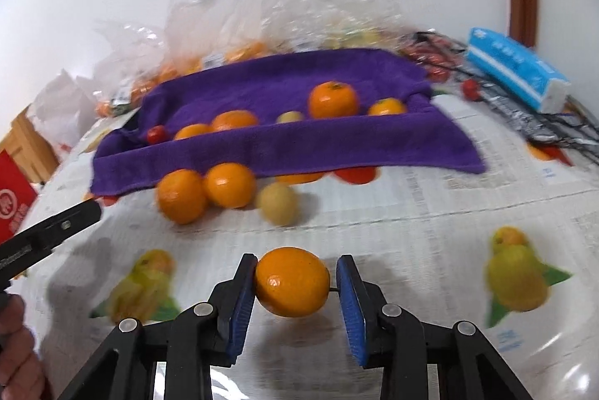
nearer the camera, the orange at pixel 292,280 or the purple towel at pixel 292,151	orange
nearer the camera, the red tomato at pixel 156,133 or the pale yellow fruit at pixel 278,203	pale yellow fruit
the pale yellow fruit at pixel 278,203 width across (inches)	1.0
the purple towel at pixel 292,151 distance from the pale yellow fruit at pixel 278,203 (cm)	5.1
